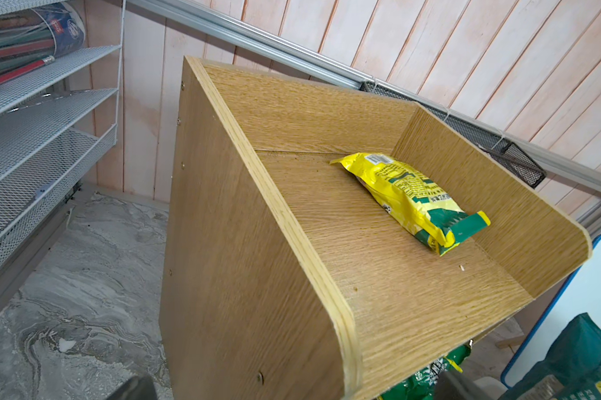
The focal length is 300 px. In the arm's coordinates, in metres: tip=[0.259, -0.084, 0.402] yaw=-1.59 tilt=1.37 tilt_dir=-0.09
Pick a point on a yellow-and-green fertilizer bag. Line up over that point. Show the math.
Yellow-and-green fertilizer bag: pixel (425, 211)
Where the gripper would land: below the picture
Error right in the picture ≈ 0.145 m
Error up in the picture ≈ 0.186 m
Picture right, in the arm's axes = (cos(yaw), sin(yaw)) = (cos(-1.59), sin(-1.59)) = (-0.019, -1.000)
Picture up, in the arm's axes = (-sin(yaw), cos(yaw)) = (1.000, -0.019)
Move = error right * picture right + error up * picture up = 0.145 * (-0.019, -1.000) + 0.186 * (1.000, -0.019) = (0.183, -0.149) m
New position = tip + move = (0.259, -0.084) + (0.183, -0.149) = (0.442, -0.233) m
Length of the move = sqrt(0.183^2 + (-0.149)^2) = 0.236 m
Lined up to begin with (within 0.02 m)? 0.236 >= 0.02, so no
